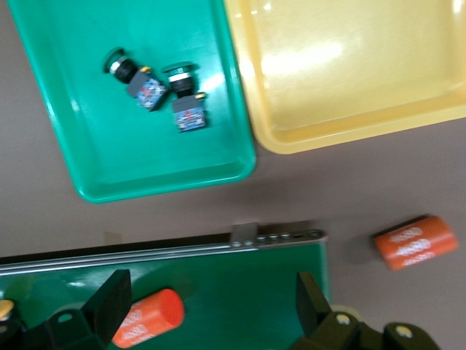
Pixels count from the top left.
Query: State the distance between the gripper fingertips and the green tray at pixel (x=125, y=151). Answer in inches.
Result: 11.1 in
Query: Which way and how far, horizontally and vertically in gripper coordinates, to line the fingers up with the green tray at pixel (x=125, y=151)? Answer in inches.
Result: left 5.5 in and up 2.7 in
